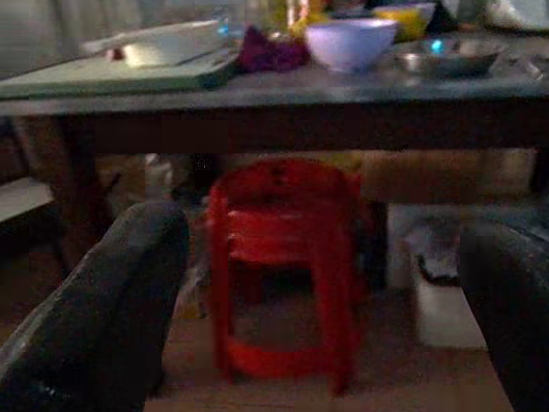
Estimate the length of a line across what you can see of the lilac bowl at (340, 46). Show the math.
Real size ≈ 12.2 cm
Edge pixels: (308, 49), (392, 43)
Size in pixels = sqrt((392 - 308)^2 + (49 - 43)^2) = 84 px
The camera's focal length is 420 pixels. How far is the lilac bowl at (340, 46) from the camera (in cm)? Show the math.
Distance = focal length * real size / size in pixels = 420 * 12.2 / 84 = 61.0 cm
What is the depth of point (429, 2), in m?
0.999
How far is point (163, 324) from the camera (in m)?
0.083
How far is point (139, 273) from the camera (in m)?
0.070
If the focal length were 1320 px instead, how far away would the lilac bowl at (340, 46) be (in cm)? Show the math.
Distance = focal length * real size / size in pixels = 1320 * 12.2 / 84 = 191.7 cm
